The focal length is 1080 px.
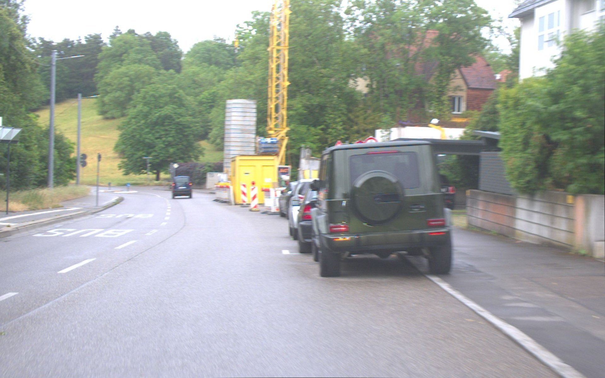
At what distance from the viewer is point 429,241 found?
15.3 meters

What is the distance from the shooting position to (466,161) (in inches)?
1903

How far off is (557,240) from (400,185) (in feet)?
22.3

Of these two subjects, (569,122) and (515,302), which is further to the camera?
(569,122)

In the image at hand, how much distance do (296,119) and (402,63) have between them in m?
8.50

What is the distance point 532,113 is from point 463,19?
58.3m

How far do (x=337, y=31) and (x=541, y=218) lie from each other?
5664 centimetres

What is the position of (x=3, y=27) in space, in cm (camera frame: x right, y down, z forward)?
(-1648, -868, 6001)

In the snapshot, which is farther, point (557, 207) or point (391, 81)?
point (391, 81)

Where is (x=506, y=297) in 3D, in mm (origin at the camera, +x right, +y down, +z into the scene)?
(2516, 1365, 13171)

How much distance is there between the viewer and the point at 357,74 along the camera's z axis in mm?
78168

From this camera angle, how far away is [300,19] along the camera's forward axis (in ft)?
249

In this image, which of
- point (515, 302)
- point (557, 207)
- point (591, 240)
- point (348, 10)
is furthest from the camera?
point (348, 10)

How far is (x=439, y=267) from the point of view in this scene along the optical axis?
16058 mm

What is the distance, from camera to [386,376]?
8247 millimetres

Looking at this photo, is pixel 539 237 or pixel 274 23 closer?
pixel 539 237

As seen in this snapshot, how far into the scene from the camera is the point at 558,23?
41426 mm

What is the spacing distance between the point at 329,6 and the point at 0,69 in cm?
2564

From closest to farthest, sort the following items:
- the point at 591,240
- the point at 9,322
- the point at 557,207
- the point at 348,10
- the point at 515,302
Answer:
1. the point at 9,322
2. the point at 515,302
3. the point at 591,240
4. the point at 557,207
5. the point at 348,10

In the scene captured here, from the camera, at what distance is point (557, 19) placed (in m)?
41.4

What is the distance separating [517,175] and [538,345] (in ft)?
45.3

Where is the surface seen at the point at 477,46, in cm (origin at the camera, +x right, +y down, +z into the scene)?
(1305, -1014, 7950)

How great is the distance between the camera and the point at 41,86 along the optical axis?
7917 cm
